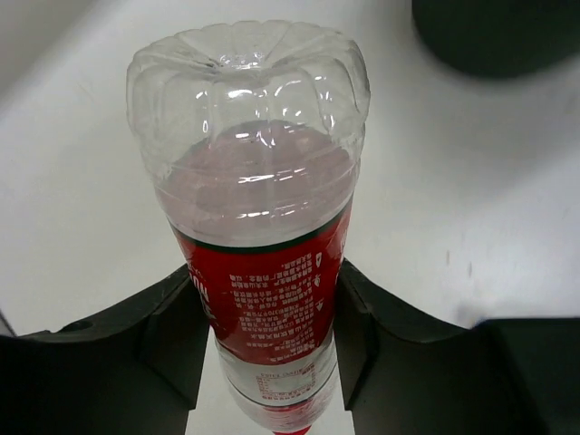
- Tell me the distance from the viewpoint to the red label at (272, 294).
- I'd say 9.6 centimeters.
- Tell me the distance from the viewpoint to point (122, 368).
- I'd say 6.3 centimeters.
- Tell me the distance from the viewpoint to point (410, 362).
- I'd say 5.8 centimeters.
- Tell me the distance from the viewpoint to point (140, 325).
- I'd say 7.4 centimeters.
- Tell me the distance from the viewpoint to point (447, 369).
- I'd say 5.0 centimeters.
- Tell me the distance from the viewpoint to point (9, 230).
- I'd say 51.8 centimeters.
